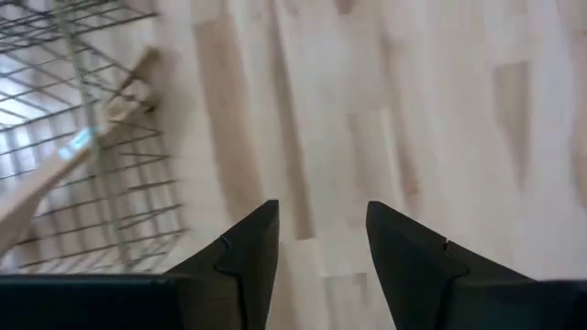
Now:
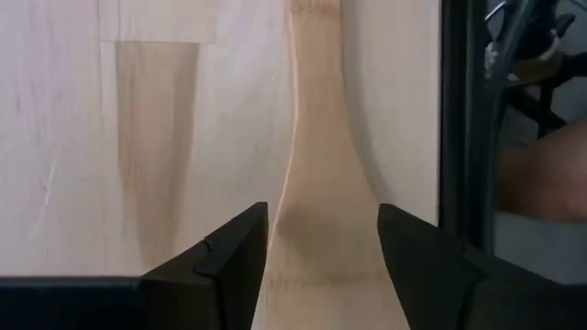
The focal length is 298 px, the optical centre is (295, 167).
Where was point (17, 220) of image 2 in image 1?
[452, 150]
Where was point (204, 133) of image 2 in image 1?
[530, 99]
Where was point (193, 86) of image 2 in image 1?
[522, 79]
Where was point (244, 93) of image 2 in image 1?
[548, 77]
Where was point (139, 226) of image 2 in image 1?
[505, 147]
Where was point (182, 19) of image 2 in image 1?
[513, 49]
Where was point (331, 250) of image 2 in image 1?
out of view
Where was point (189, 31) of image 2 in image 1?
[517, 54]
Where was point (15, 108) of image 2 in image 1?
[446, 103]
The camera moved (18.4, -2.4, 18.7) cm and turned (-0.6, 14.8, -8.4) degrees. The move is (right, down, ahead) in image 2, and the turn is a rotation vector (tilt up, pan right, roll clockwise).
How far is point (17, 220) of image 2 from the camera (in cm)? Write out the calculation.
Same point in image 1: (452, 150)
Lens distortion: small
Corrected for the turn = (452, 150) rotated by (0.6, -14.8, 8.4) degrees = (365, 164)
Shift in x = 365 − 17 = 348 px
Pixels from centre = 365 − 295 = 70 px
Depth = (focal length × move right − pixels from centre × move ahead) / shift = (298 × 18.4 − 70 × 18.7) / 348 = (5483.2 − 1309) / 348 = 4174.2 / 348 = 12.0 cm
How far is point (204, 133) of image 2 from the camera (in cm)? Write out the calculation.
Same point in image 1: (530, 99)
Lens distortion: small
Corrected for the turn = (530, 99) rotated by (0.6, -14.8, 8.4) degrees = (431, 131)
Shift in x = 431 − 204 = 227 px
Pixels from centre = 431 − 295 = 136 px
Depth = (focal length × move right − pixels from centre × move ahead) / shift = (298 × 18.4 − 136 × 18.7) / 227 = (5483.2 − 2543.2) / 227 = 2940 / 227 = 13.0 cm
